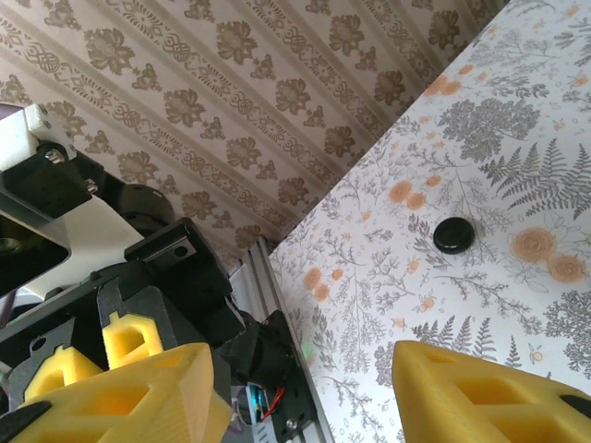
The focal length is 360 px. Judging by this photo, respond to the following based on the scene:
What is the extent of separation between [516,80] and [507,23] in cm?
14.7

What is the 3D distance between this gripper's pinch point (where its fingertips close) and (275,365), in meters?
0.448

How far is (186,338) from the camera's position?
13.3cm

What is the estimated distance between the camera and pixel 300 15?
600 millimetres

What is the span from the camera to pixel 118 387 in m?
0.070

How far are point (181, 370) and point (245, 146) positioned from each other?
64.5 cm

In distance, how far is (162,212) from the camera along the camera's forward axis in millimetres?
237

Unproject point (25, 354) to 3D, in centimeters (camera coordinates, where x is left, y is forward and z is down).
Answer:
(11.6, 15.1, 5.7)

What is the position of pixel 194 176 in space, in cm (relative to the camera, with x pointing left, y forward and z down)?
(20.0, 69.4, -8.6)

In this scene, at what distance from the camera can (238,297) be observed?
2.442 ft

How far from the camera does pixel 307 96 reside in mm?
673

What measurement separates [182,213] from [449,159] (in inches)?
19.76

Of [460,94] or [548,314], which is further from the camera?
[460,94]

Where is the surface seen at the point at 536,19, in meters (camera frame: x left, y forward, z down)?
(-0.362, 0.543, -0.307)

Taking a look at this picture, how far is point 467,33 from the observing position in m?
0.692

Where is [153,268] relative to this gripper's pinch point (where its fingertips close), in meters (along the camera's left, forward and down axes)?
(0.067, 0.071, -0.014)

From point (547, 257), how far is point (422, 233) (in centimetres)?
15.5

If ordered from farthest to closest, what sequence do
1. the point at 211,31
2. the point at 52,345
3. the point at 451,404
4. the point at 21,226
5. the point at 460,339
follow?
the point at 211,31 → the point at 460,339 → the point at 52,345 → the point at 21,226 → the point at 451,404

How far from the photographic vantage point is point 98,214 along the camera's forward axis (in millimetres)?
153

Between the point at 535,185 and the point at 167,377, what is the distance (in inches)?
18.16

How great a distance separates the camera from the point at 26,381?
0.429 ft

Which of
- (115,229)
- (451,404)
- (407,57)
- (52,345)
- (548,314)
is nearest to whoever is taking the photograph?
(451,404)

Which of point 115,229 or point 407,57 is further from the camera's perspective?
point 407,57

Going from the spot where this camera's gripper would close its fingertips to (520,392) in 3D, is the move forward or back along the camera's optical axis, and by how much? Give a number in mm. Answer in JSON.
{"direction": "back", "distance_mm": 28}

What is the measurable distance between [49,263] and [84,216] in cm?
2.4

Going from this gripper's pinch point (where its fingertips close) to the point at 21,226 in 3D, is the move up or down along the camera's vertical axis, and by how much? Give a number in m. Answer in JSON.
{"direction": "up", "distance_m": 0.034}

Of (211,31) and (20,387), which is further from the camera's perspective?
(211,31)
